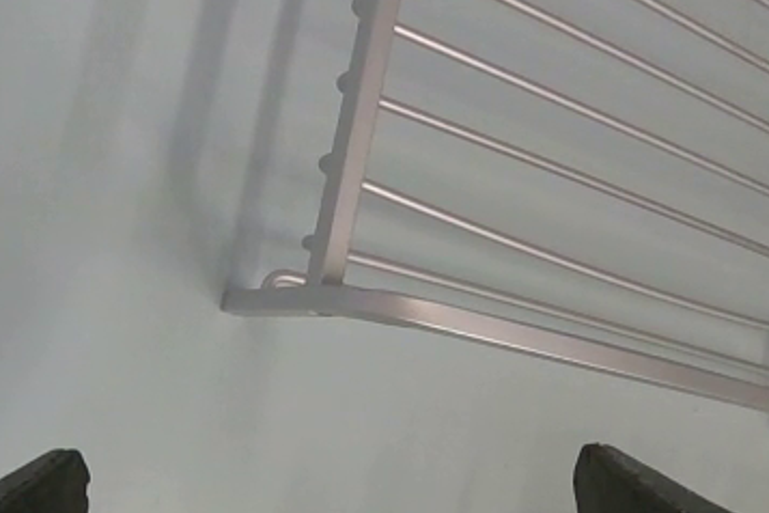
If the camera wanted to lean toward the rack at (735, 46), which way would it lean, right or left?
right
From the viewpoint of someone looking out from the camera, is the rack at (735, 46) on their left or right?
right
